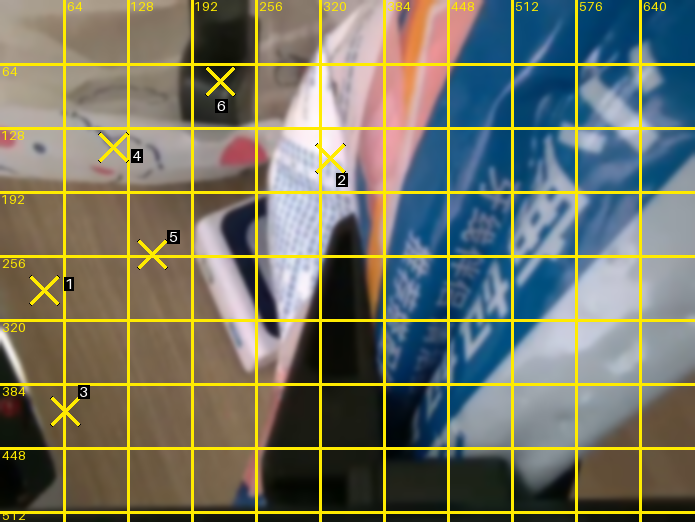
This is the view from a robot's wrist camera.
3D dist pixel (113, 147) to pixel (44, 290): 0.098m.
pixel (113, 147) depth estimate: 0.260m.
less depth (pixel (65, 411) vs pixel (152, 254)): Pixel (65, 411).
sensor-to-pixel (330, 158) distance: 0.122m.
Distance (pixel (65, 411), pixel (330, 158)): 0.235m.
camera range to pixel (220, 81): 0.286m.
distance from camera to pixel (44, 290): 0.280m.
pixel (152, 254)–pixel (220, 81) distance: 0.118m.
